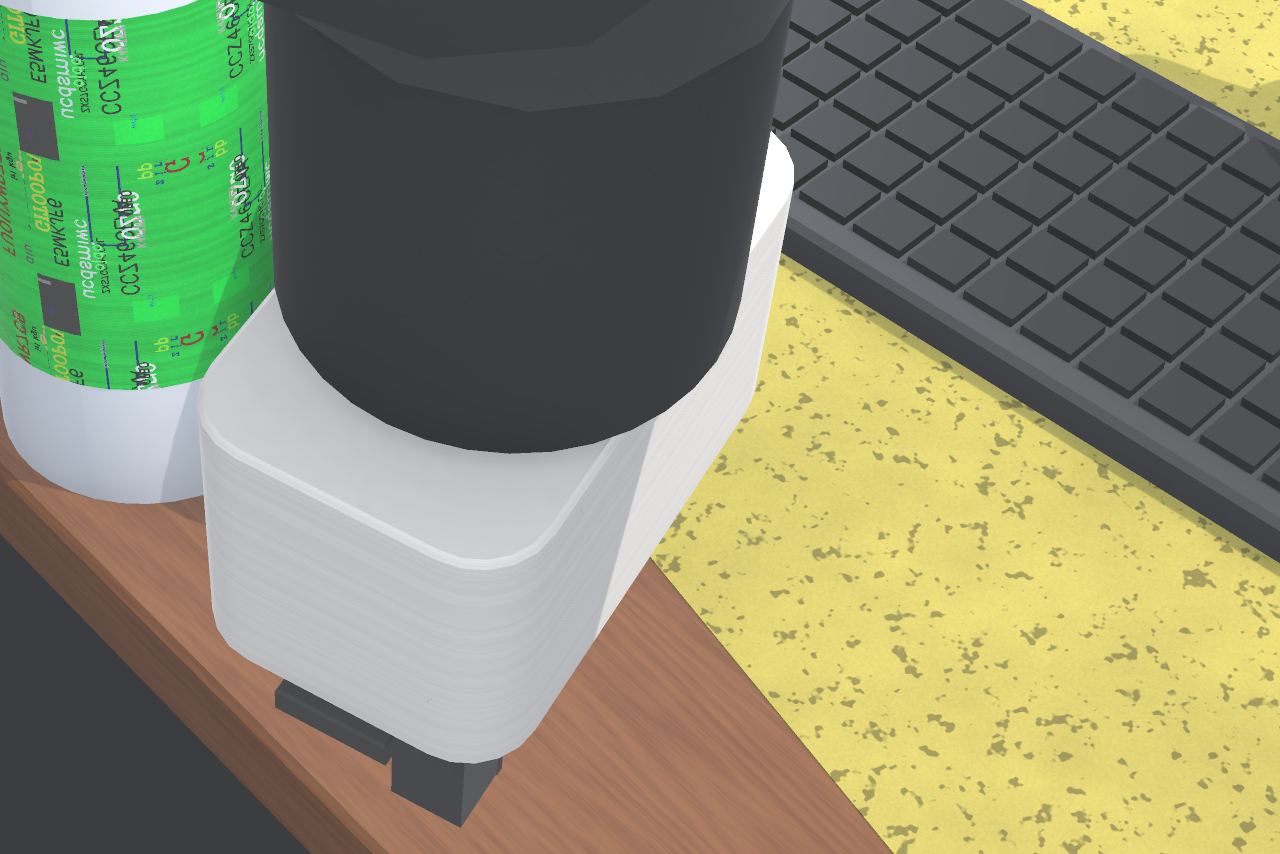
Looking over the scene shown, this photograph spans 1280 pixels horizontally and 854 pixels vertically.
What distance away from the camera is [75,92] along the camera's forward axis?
0.613 meters

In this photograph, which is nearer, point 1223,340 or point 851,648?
point 851,648

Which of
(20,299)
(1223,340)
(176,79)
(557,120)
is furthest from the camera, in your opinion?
(1223,340)

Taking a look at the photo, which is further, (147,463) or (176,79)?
(147,463)

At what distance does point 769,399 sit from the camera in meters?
0.742

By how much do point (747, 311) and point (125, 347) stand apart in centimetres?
25.3

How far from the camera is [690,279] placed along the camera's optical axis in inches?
15.38

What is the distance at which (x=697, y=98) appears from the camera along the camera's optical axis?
358mm

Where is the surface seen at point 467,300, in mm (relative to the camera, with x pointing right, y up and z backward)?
(-23, 17, -380)

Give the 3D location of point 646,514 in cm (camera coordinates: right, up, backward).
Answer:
(0.1, -1.4, -45.3)

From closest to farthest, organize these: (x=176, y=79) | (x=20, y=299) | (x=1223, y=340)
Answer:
(x=176, y=79) < (x=20, y=299) < (x=1223, y=340)

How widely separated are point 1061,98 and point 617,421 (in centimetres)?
43.2

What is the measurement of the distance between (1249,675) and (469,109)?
0.387 metres

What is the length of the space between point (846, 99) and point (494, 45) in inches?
20.11

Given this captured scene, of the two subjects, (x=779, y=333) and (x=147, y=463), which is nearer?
(x=147, y=463)

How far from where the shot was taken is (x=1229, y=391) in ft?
2.393

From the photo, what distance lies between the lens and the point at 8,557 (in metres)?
1.024

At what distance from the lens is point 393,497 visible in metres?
0.405

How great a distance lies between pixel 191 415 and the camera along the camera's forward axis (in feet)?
2.257

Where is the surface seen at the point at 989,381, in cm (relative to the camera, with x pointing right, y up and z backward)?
(9.3, 1.2, -74.8)

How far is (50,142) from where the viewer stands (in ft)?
2.047

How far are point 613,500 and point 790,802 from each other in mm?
238

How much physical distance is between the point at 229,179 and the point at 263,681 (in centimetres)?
11.9
